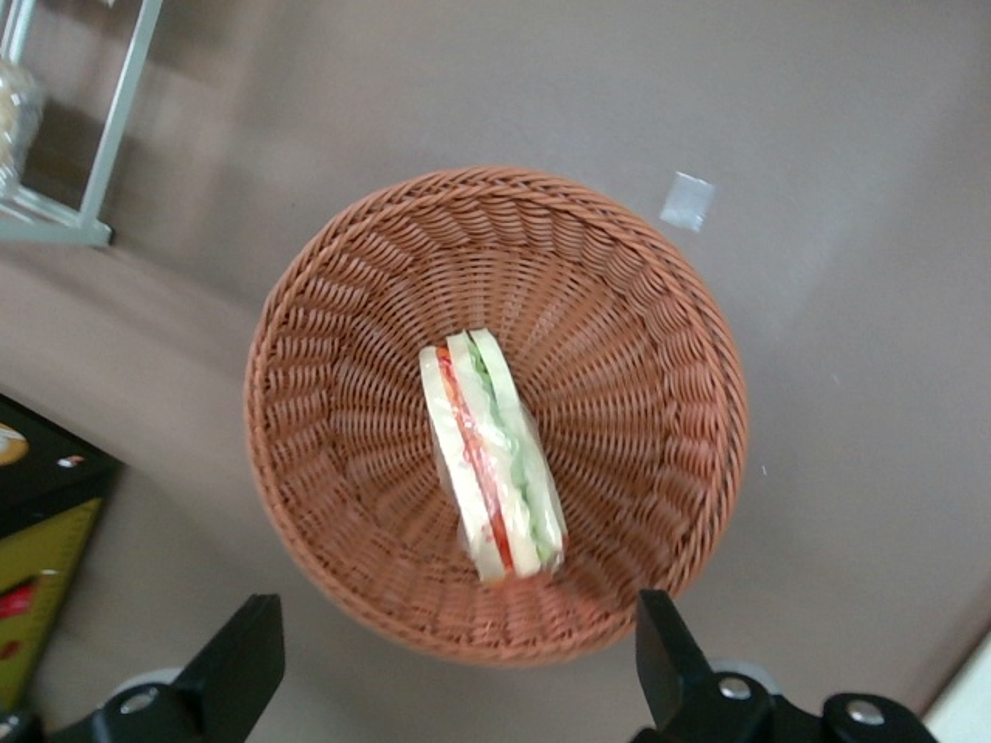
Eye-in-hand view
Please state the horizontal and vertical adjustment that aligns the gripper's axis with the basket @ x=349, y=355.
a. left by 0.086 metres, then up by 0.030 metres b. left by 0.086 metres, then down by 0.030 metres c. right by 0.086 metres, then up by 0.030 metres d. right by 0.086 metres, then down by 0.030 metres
a
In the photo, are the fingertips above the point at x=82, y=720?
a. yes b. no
a
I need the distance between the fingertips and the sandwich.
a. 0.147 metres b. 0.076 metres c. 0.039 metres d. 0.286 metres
a
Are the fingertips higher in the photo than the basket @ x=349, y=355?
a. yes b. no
b
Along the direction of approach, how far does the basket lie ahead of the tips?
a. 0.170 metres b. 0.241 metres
b
